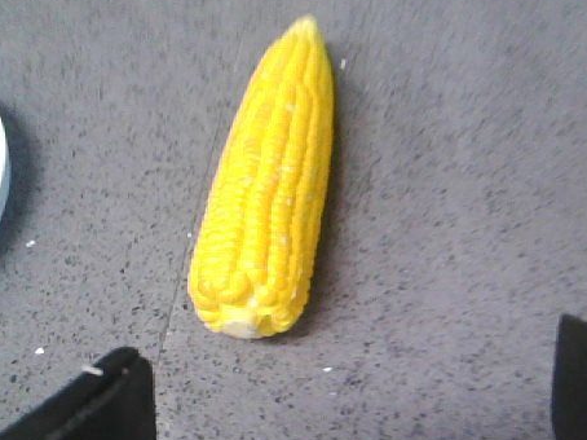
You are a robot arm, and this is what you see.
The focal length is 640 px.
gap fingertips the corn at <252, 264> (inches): 5
